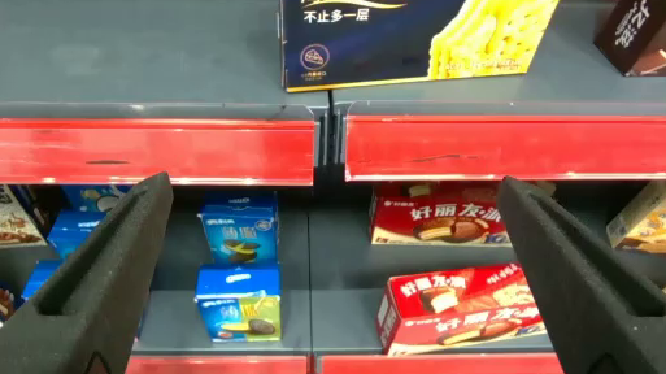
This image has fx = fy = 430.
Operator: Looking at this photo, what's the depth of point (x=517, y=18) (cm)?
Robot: 25.1cm or so.
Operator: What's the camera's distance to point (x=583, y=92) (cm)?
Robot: 27.4cm, roughly.
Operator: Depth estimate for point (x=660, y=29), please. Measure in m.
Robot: It's 0.264m away.
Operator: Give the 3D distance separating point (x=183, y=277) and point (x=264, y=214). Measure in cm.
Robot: approx 17.0cm
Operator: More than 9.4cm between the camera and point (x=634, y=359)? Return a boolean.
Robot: false
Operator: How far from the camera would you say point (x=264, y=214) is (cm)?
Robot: That's 53.2cm.
